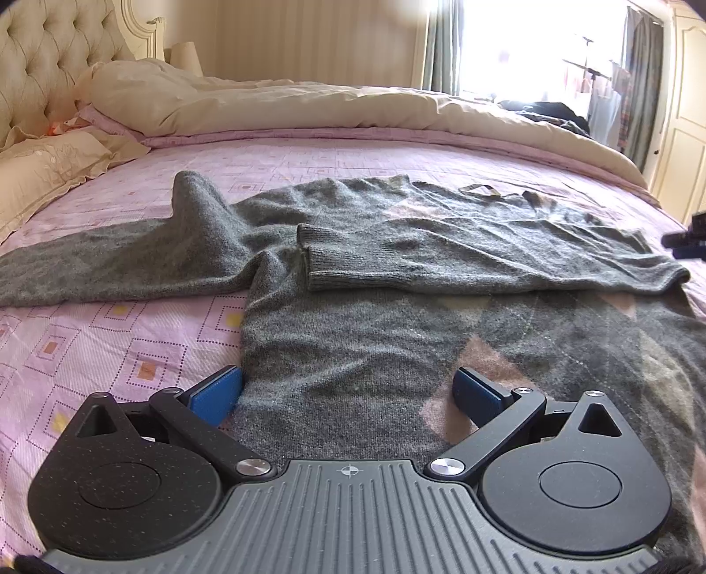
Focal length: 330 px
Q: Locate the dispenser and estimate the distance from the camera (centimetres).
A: can't see any dispenser
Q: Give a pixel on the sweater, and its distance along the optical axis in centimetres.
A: column 397, row 274, 19 centimeters
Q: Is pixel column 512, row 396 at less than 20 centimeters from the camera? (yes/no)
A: yes
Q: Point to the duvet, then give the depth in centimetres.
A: column 309, row 106, 60 centimeters
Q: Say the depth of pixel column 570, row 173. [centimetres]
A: 63 centimeters
